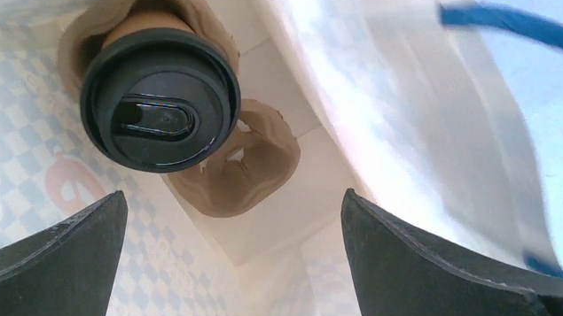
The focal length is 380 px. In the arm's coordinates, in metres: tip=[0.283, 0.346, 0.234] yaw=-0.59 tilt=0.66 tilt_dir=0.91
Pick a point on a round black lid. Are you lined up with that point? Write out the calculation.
Round black lid: at (160, 99)
Going straight down, the gripper lands at: (222, 120)
Gap right in the picture: about -0.037 m
Gap up in the picture: about 0.033 m
Picture right, in the arm's axes = (cos(yaw), sin(yaw)) = (cos(-0.59), sin(-0.59)) = (0.831, -0.556)
Picture up, in the arm's axes = (-sin(yaw), cos(yaw)) = (0.556, 0.831)
Move = gap right * picture right + gap up * picture up = -0.037 * (0.831, -0.556) + 0.033 * (0.556, 0.831) = (-0.012, 0.048) m
Goal = tip + move = (0.283, 0.346) + (-0.012, 0.048) = (0.271, 0.394) m
Distance to move = sqrt((-0.012)^2 + 0.048^2) = 0.049 m
Lined up (within 0.02 m)? 0.049 >= 0.02, so no
